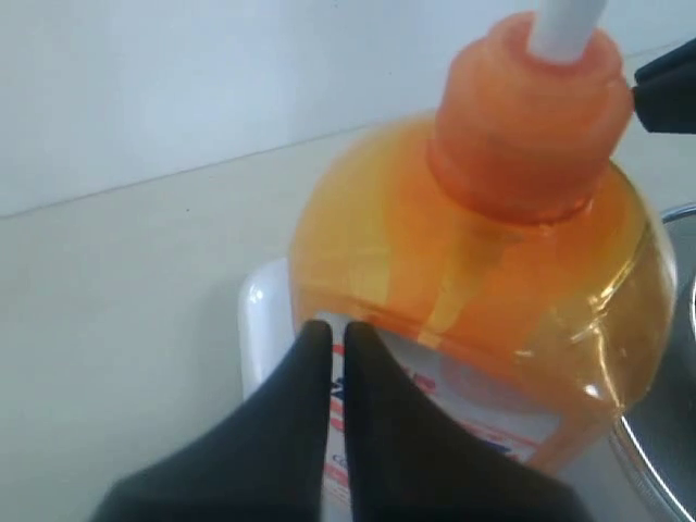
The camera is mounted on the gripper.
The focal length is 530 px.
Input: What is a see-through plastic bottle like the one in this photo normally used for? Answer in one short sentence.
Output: It is normally used to hold and dispense a liquid, such as soap.
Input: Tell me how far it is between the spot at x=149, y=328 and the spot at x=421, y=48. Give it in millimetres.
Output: 279 mm
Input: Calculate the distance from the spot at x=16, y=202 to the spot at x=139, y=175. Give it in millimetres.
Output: 82 mm
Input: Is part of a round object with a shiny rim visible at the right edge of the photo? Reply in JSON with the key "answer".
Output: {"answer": "yes"}
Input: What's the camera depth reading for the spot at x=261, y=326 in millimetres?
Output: 342 mm
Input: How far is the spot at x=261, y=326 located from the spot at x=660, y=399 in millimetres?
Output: 229 mm
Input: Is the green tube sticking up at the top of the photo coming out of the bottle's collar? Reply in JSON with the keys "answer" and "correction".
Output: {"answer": "yes", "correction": "The tube coming out of the collar is white, not green."}
